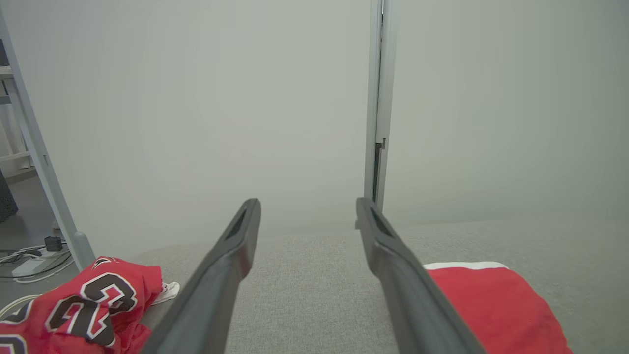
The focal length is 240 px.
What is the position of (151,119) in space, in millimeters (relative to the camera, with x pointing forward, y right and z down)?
(679, -470, -201)

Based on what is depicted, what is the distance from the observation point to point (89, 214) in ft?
2.525

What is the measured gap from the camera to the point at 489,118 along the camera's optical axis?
0.700 meters

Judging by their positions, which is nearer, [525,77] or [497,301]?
[497,301]

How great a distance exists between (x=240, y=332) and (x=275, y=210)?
0.533m

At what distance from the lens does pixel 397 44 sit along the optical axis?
2.065 ft

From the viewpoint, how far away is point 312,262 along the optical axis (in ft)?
1.288

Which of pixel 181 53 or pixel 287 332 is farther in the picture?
pixel 181 53

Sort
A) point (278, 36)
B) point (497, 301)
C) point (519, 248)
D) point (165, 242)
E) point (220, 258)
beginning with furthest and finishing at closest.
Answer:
point (165, 242), point (278, 36), point (519, 248), point (497, 301), point (220, 258)

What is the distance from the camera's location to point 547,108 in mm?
692

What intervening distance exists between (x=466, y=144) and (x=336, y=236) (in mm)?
538

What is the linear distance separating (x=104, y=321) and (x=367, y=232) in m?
0.266

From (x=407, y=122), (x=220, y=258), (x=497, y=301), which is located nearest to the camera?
(x=220, y=258)

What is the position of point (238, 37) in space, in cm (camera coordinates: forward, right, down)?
(62.1, -20.0, -40.0)

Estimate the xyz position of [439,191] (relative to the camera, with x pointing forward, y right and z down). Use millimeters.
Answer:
(779, 405, 5)

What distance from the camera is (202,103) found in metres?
0.673

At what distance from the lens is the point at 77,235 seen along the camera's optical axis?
77.9 centimetres

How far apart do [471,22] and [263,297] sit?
816 millimetres

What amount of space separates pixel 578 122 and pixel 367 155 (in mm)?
671

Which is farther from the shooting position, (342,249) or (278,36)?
(278,36)

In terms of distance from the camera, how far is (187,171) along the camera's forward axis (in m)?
0.737

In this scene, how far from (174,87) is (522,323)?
2.739 ft

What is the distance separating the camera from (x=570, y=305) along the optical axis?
0.913ft
